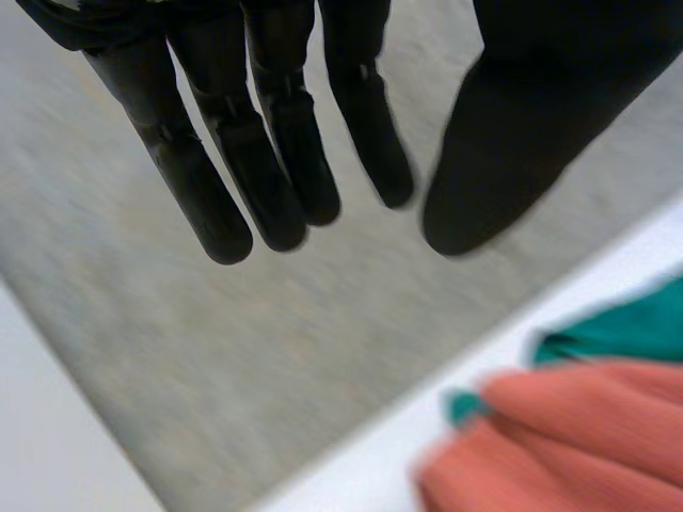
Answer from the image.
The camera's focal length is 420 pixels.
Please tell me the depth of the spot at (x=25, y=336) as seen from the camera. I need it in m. The depth is 0.519 meters.
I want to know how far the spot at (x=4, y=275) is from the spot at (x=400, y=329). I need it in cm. Roughly 52.4 centimeters in a straight line.
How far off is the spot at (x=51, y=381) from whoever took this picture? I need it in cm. Roughly 51.8 centimeters.
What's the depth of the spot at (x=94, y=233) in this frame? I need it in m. Depth: 0.534 meters.
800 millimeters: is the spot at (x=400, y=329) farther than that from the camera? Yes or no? no
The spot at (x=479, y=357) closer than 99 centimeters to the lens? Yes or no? yes
